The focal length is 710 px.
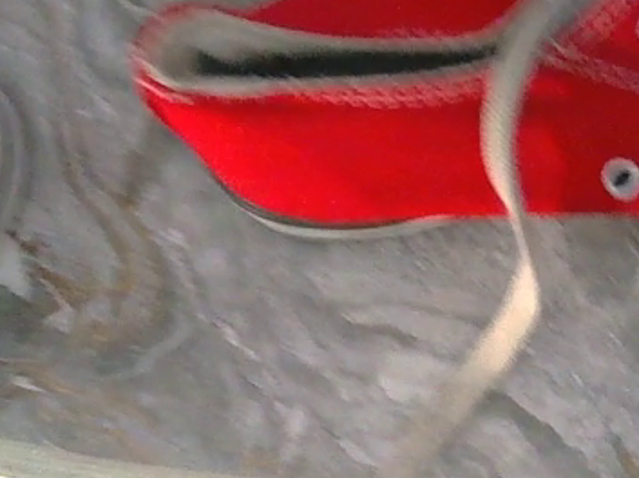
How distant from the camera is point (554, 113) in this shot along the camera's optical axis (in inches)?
5.84

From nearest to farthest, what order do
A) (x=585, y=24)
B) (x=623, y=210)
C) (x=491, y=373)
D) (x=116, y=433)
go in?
(x=585, y=24) → (x=623, y=210) → (x=491, y=373) → (x=116, y=433)

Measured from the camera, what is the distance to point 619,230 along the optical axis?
189 mm

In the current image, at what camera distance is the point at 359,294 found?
201 mm

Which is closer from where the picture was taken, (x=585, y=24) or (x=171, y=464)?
(x=585, y=24)

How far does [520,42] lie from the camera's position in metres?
0.136

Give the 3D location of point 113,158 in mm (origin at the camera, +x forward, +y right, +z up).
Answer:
(222, -62, 24)

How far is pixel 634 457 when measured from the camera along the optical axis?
179 millimetres

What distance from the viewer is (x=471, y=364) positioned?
0.618ft

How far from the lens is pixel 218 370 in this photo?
206 mm

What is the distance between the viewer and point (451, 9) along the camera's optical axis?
0.527ft

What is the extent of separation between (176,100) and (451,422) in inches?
4.34

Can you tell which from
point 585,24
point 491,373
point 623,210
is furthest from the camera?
point 491,373

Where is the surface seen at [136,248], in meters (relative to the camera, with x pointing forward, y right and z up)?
(0.217, -0.054, -0.003)

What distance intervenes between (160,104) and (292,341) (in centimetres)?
8.2

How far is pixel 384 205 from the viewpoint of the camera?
0.543 feet

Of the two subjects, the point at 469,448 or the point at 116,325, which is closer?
the point at 469,448

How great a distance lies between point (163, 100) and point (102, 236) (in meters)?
0.087

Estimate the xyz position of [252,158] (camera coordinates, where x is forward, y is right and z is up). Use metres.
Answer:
(0.159, -0.014, 0.017)

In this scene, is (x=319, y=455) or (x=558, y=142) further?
(x=319, y=455)

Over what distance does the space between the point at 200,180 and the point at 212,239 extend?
0.73 inches

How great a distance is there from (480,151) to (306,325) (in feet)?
0.256

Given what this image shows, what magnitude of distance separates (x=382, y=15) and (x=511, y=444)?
4.54 inches
